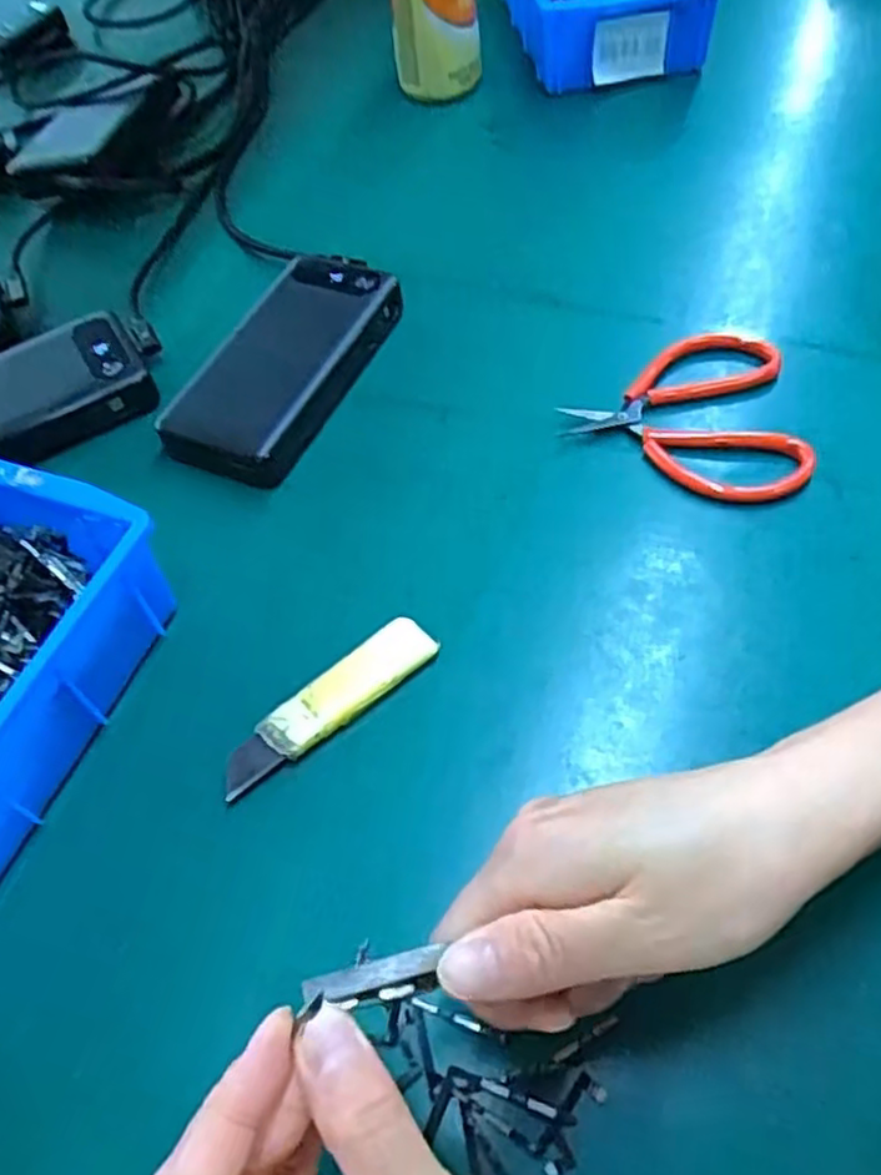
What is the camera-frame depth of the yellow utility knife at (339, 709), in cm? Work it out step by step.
Edge pixels: (225, 784), (425, 631)
Physical size across the view ≈ 10.8 cm
Apparent size = √((425 − 225)² + (784 − 631)²) = 252 px
Focal length ≈ 860 px
Distance = focal length × physical size ÷ apparent size = 860 × 10.8 ÷ 252 = 36.9 cm
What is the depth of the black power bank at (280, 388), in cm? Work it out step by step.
Edge pixels: (359, 262), (204, 471)
Physical size across the view ≈ 14.4 cm
Apparent size = √((359 − 204)² + (471 − 262)²) = 260 px
Distance = focal length × physical size ÷ apparent size = 860 × 14.4 ÷ 260 = 47.6 cm
